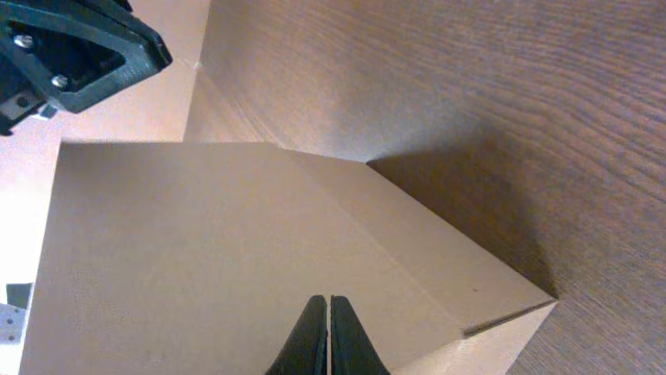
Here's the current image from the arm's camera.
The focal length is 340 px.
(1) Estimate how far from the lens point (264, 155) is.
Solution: 26.1 cm
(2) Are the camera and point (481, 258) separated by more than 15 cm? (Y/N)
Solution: Y
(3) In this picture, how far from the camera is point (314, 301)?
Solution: 8.5 cm
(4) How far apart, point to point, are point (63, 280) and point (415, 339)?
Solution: 12.6 cm
